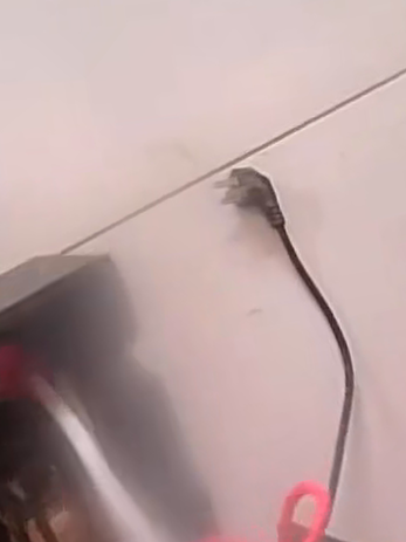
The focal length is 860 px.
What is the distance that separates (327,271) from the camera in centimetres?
74.1

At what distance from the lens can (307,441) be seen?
70.4cm

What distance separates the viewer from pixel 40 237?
748 mm

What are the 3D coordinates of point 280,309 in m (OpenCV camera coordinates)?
(0.066, 0.032, 0.727)

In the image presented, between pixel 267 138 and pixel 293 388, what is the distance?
0.712 feet

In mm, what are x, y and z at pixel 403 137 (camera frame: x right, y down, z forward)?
(184, -122, 770)

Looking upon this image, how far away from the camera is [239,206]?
74.3cm

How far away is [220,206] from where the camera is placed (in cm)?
74.3

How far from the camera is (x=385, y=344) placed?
28.52 inches

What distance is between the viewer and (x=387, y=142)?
0.768 m

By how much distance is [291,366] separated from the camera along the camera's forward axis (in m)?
0.716

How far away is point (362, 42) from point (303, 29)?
5.7 cm

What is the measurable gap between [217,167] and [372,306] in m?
0.180

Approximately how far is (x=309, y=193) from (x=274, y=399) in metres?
0.179

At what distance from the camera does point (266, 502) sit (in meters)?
0.694

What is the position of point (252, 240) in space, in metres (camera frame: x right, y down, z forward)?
(0.043, -0.027, 0.740)
